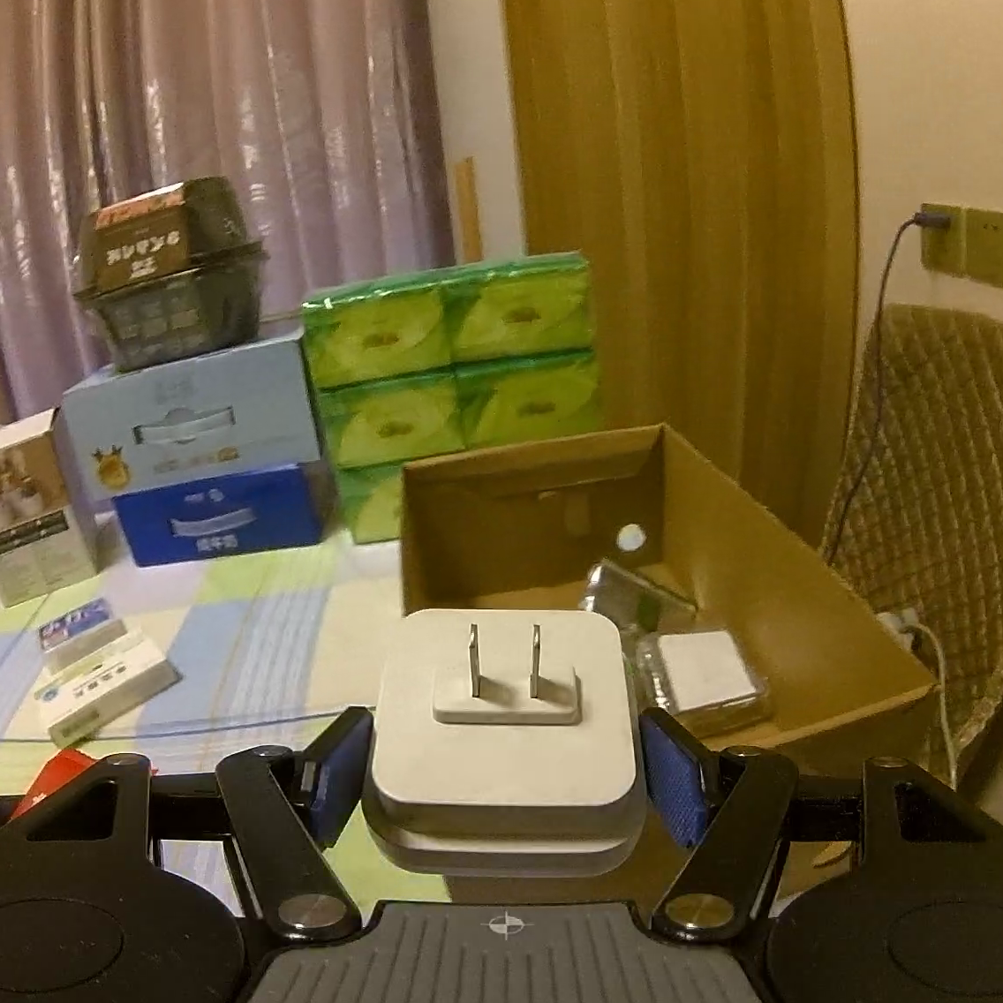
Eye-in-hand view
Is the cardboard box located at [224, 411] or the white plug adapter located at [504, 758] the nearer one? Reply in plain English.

The white plug adapter is nearer.

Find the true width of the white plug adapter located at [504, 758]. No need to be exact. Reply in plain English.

It measures about 2 inches.

